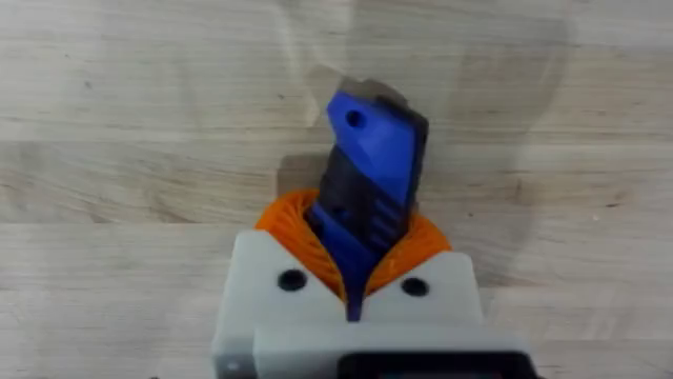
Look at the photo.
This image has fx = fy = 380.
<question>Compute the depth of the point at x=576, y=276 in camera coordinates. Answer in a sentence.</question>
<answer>From the lens, the point at x=576, y=276 is about 232 millimetres away.</answer>
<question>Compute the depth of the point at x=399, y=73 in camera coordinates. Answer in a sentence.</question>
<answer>From the lens, the point at x=399, y=73 is about 177 millimetres away.</answer>
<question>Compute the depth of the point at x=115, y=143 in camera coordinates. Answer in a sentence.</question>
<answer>From the lens, the point at x=115, y=143 is about 187 millimetres away.</answer>
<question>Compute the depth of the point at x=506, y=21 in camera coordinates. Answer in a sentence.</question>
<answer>From the lens, the point at x=506, y=21 is about 168 millimetres away.</answer>
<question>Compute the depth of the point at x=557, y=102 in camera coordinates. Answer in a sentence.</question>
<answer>From the lens, the point at x=557, y=102 is about 185 millimetres away.</answer>
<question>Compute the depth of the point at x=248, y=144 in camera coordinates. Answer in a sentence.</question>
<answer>From the lens, the point at x=248, y=144 is about 189 millimetres away.</answer>
